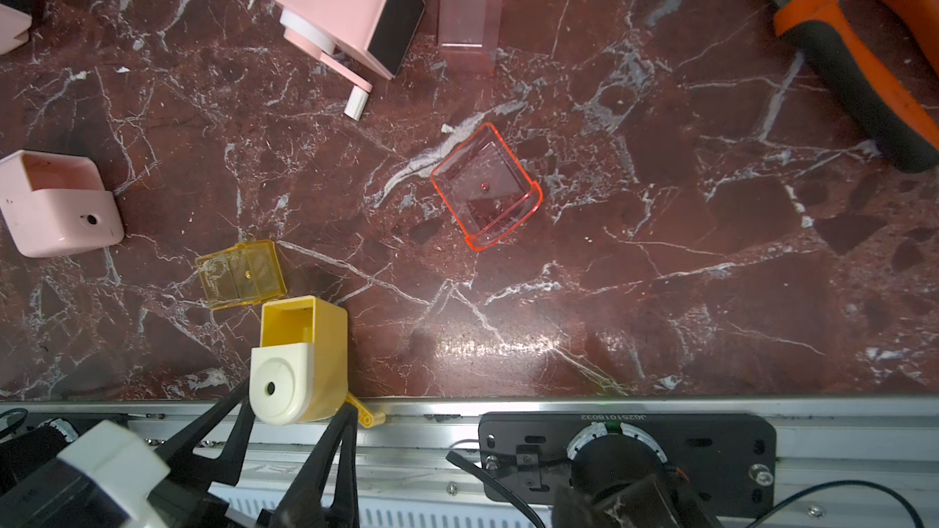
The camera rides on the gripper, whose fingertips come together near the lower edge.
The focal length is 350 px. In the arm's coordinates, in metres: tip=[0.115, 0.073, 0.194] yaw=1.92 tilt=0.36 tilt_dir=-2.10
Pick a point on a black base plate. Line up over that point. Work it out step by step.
Black base plate: pixel (711, 443)
Where the gripper would land: (495, 330)
Offset right in the image ≈ 0.155 m
Offset up in the image ≈ -0.067 m
Image right, in the arm's axes = (cos(yaw), sin(yaw)) = (cos(1.92), sin(1.92)) = (-0.342, 0.940)
Image up, in the arm's axes = (-sin(yaw), cos(yaw)) = (-0.940, -0.342)
Move = offset right × image right + offset up × image up = 0.155 × (-0.342, 0.940) + (-0.067) × (-0.940, -0.342) = (0.010, 0.169) m
Goal = tip + move = (0.115, 0.073) + (0.010, 0.169) = (0.125, 0.242) m
Distance to move = √(0.010² + 0.169²) = 0.169 m
Lined up already (within 0.02 m)? 0.169 ≥ 0.02, so no
